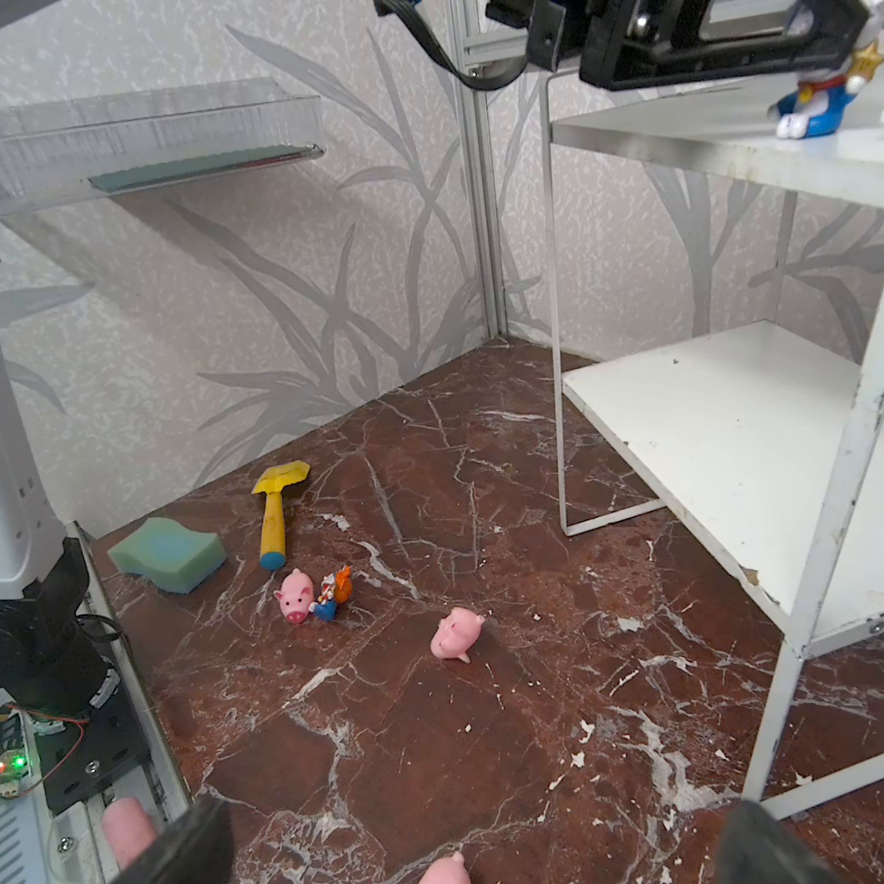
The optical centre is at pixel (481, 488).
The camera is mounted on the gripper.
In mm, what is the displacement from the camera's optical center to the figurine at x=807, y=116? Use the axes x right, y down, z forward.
126, -134, 208
